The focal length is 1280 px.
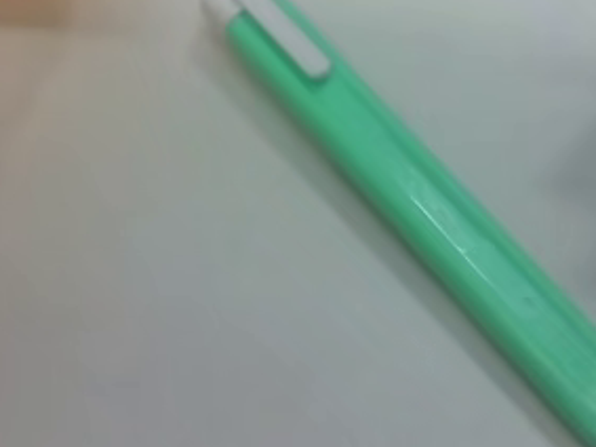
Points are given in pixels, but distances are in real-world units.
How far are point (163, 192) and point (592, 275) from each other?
0.287 ft

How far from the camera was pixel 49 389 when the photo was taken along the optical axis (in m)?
0.243

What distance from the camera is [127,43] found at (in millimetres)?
285

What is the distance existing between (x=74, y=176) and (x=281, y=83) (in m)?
0.048

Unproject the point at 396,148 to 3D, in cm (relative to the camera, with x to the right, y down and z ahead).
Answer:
(2.0, -1.5, 25.6)

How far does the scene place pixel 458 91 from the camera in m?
0.277

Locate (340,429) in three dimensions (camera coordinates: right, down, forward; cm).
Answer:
(0.8, 3.8, 23.9)

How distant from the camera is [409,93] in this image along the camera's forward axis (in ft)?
0.909

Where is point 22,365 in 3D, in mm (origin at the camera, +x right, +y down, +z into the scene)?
(-53, 27, 246)

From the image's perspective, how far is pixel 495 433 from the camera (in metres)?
0.238

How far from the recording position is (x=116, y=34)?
0.940 ft

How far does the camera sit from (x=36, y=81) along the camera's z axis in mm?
280

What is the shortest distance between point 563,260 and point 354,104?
51 millimetres

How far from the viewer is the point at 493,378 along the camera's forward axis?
0.799 feet

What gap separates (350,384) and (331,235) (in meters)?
0.032

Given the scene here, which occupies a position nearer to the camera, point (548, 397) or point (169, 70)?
point (548, 397)

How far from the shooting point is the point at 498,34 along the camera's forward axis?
0.285 metres

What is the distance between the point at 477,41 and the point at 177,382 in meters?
0.102

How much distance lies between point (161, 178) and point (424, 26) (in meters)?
0.070
